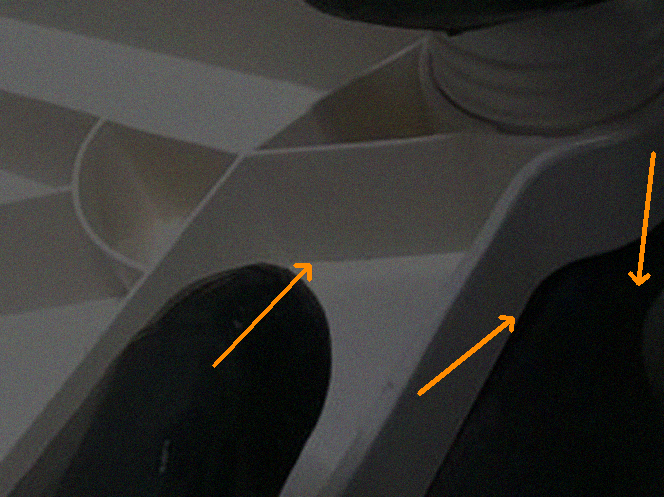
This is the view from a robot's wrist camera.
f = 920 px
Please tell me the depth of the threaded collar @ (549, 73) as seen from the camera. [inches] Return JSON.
{"result_in": 6}
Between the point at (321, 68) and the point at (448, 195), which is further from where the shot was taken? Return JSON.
{"result": "point at (321, 68)"}
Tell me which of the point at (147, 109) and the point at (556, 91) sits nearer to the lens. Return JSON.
{"result": "point at (556, 91)"}
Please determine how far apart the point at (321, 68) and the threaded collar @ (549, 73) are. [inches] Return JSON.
{"result_in": 3}
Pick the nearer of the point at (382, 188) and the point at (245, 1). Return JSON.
{"result": "point at (382, 188)"}
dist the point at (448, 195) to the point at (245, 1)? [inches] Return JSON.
{"result_in": 3}
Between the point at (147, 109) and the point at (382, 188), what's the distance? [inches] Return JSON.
{"result_in": 3}
